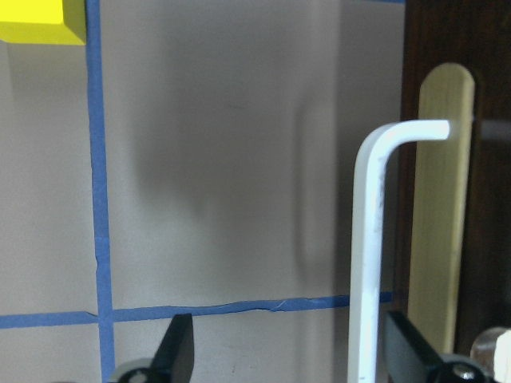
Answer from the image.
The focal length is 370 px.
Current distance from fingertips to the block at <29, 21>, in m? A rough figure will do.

0.20 meters.

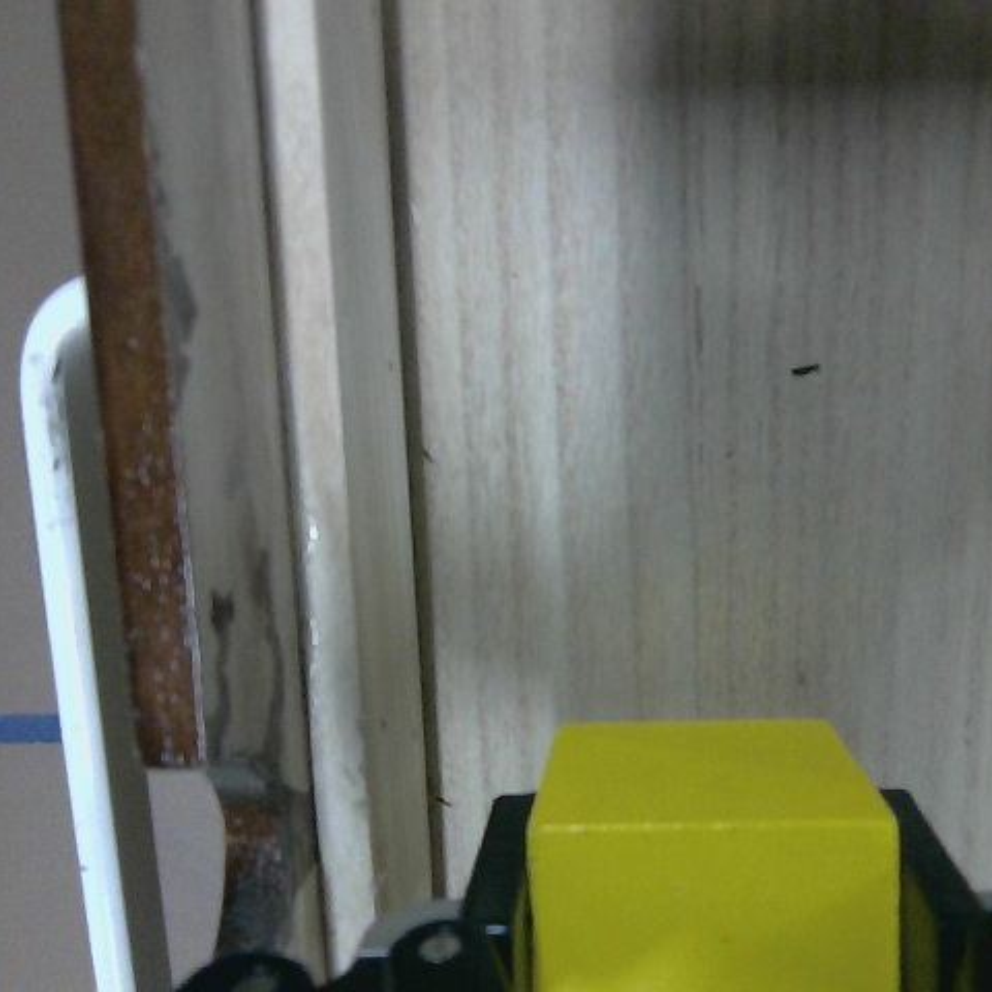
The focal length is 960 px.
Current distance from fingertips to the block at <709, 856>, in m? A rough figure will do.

0.04 meters.

